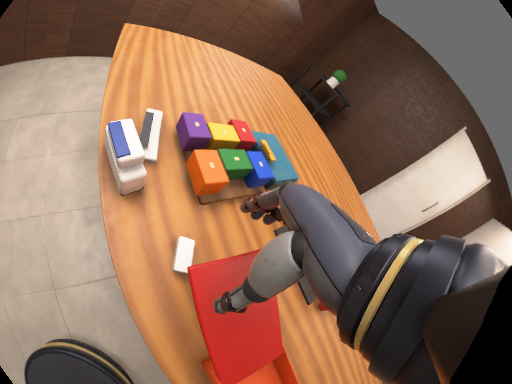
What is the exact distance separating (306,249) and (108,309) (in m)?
1.052

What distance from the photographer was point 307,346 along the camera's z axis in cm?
33.8

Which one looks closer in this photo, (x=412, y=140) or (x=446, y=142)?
(x=446, y=142)

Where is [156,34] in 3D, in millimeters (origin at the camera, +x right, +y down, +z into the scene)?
(-485, -768, 585)

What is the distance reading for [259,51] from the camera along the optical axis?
6.962ft

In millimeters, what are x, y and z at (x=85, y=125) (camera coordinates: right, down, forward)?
(-1213, -473, 871)

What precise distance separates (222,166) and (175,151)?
0.408 ft

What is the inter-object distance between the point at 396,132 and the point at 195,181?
2.784m

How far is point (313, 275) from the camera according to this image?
0.254 ft

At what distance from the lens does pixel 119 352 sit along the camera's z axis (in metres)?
0.487

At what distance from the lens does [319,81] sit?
2439 millimetres

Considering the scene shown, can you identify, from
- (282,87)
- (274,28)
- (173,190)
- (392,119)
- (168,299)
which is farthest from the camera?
(392,119)

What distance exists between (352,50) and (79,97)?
3610 millimetres

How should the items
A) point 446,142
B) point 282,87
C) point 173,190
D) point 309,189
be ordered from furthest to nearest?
point 446,142, point 282,87, point 173,190, point 309,189

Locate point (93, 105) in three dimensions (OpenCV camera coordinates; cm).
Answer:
(-127.8, -68.0, 95.6)

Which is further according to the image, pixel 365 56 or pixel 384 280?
pixel 365 56

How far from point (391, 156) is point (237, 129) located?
2585mm

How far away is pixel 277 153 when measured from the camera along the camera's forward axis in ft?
1.832

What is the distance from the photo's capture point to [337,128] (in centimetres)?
263.9

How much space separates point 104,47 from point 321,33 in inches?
115.85

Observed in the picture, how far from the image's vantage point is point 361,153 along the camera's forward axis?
243.3cm

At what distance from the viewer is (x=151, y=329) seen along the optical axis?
0.651ft

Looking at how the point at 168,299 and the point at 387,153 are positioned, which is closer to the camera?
the point at 168,299
